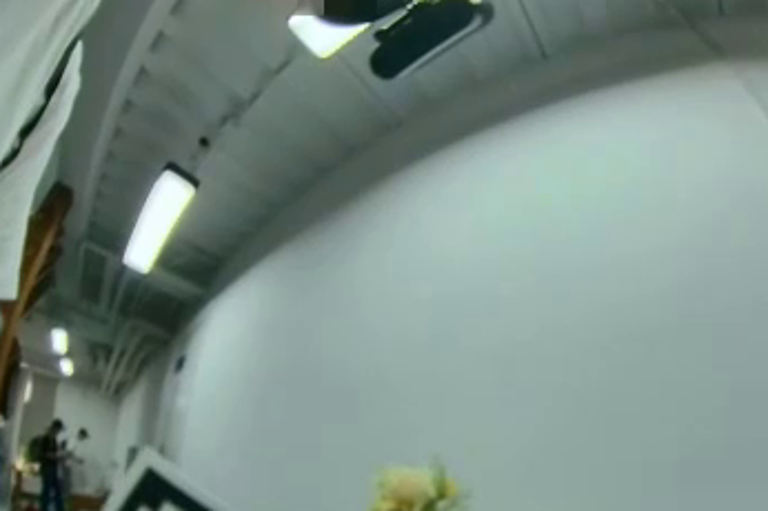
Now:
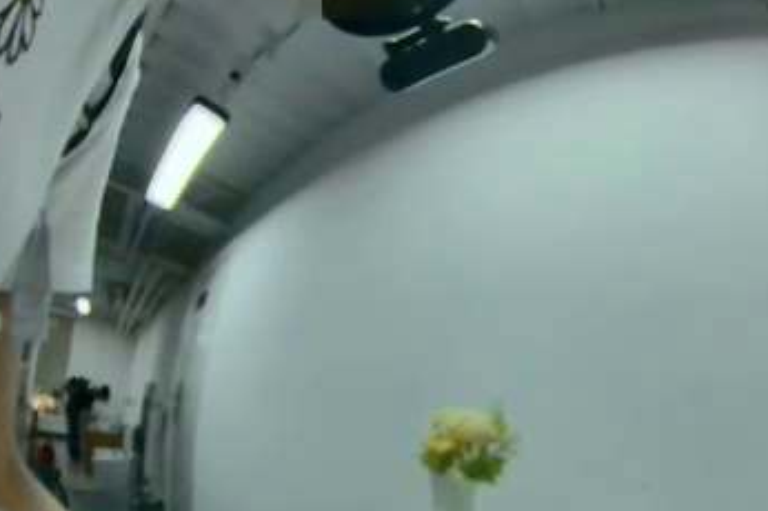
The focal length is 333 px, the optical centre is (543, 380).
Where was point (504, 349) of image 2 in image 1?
[462, 400]
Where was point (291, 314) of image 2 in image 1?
[264, 373]
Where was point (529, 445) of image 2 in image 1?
[481, 497]
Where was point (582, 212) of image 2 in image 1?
[531, 256]
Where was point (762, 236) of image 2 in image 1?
[709, 261]
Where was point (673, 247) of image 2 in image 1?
[620, 282]
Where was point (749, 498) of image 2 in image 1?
out of view
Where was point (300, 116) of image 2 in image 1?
[272, 178]
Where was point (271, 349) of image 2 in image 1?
[246, 409]
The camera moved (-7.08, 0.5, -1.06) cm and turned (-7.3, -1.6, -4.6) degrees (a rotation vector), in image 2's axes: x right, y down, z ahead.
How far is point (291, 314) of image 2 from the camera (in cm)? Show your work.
In image 1: (264, 373)
Lens distortion: too large to triangulate
Estimated depth ≈ 112.4 cm
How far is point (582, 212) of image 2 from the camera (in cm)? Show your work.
In image 1: (531, 256)
Lens distortion: too large to triangulate
Estimated depth ≈ 71.6 cm
